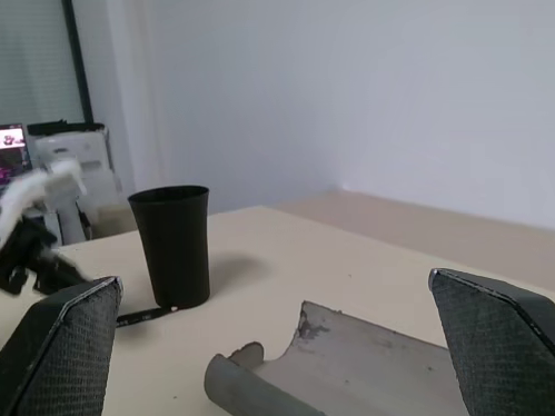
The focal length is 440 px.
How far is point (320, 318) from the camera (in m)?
0.342
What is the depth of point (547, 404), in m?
0.064
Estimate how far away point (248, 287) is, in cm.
48.2
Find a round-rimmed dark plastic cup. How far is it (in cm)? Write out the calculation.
Position in the image: (162, 239)
Edge pixels: (144, 247), (207, 247)
Apparent size = 207 - 144 = 63 px
Real size ≈ 6.4 cm
Depth = focal length * real size / apparent size = 440 * 6.4 / 63 = 44.7 cm
